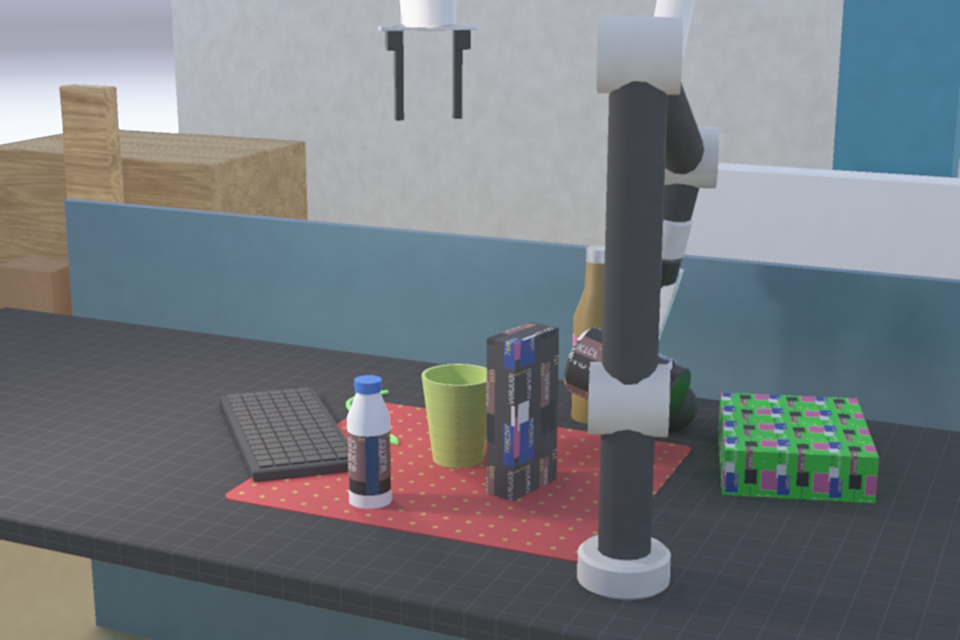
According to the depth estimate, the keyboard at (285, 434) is 1.78 metres from the camera.
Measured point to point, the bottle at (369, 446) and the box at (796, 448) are 0.49 metres apart.
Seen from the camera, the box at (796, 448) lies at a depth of 1.62 metres.
